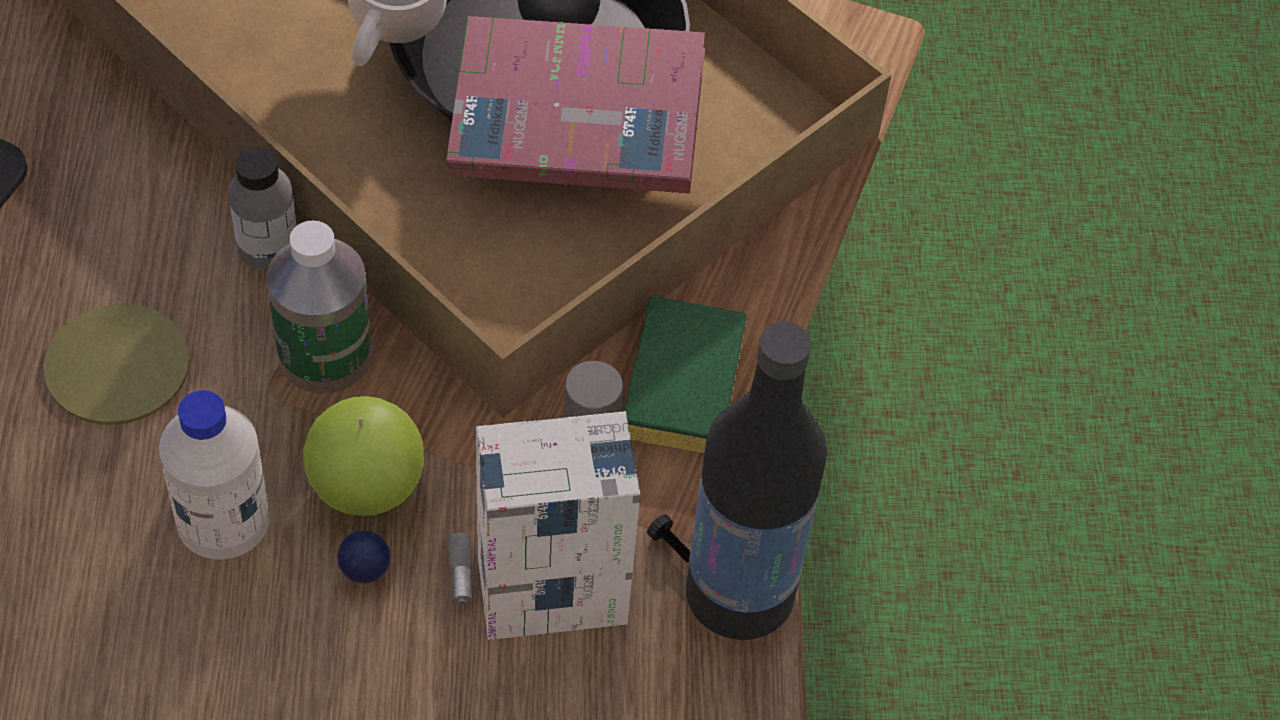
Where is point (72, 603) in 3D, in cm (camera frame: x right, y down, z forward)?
(-38.5, 16.5, 153.2)

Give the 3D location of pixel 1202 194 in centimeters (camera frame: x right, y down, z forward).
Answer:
(70.7, -20.8, 283.9)

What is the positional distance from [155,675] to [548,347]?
0.355 meters

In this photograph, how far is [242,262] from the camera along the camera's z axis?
5.580 feet

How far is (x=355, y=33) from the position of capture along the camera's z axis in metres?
1.832

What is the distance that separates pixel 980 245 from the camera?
2.775 metres

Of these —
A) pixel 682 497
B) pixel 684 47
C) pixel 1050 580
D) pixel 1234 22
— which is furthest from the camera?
pixel 1234 22

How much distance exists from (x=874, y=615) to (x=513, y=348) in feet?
3.298

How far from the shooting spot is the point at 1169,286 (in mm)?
2754

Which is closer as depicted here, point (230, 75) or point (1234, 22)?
point (230, 75)

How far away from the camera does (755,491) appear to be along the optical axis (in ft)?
4.549

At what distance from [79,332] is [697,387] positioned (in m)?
0.454

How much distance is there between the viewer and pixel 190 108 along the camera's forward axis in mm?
1754

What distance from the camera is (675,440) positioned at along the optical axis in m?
1.616

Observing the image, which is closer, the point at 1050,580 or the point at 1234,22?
the point at 1050,580

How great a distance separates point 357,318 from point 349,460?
0.115 m

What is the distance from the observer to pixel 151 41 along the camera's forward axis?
173.5cm
